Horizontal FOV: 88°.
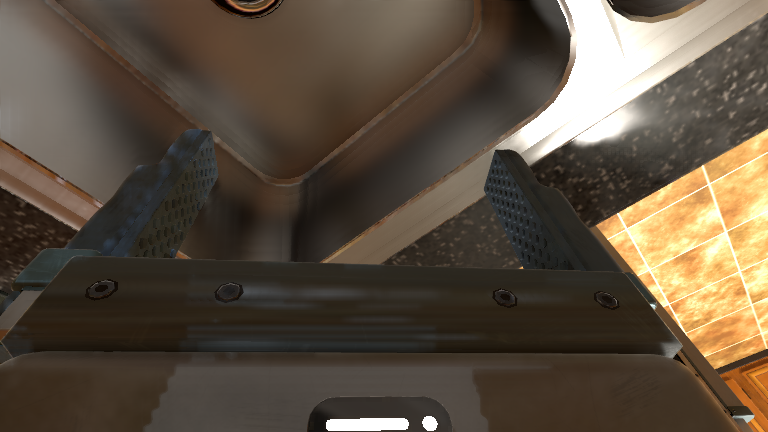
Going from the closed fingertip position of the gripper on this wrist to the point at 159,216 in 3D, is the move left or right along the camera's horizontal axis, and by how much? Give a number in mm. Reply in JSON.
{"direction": "left", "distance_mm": 51}

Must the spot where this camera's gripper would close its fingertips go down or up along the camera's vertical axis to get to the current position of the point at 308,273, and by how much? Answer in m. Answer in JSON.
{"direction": "down", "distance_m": 0.033}

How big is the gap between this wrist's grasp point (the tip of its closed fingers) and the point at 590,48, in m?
0.21

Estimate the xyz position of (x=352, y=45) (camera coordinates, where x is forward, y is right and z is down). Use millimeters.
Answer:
(422, -34, -181)

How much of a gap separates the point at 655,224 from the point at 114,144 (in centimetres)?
182.0

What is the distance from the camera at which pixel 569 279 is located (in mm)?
81

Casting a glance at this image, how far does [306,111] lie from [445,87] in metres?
0.16

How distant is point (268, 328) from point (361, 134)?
43.1 centimetres

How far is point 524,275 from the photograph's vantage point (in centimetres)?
8.1

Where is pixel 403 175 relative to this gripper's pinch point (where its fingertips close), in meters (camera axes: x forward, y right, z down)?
(0.206, 0.029, -0.015)

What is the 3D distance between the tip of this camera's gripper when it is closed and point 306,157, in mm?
348

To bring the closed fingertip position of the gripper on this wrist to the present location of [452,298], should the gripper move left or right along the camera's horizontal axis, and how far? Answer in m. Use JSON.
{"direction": "right", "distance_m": 0.024}

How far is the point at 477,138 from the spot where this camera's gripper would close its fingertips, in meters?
0.19

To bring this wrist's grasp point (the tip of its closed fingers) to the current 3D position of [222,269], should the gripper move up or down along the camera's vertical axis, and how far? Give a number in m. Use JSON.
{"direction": "down", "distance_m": 0.032}

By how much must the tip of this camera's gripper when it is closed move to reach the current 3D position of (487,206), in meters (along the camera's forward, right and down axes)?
(0.186, 0.102, 0.014)

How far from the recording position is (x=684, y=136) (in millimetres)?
320

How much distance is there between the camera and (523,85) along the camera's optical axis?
0.33m

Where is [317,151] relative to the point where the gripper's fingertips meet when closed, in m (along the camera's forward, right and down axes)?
(0.330, -0.072, -0.058)

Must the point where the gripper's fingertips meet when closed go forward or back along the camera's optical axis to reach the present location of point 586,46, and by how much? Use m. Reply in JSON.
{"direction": "forward", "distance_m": 0.109}

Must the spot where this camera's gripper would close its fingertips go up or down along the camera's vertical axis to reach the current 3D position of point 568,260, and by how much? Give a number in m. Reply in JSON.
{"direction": "down", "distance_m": 0.034}
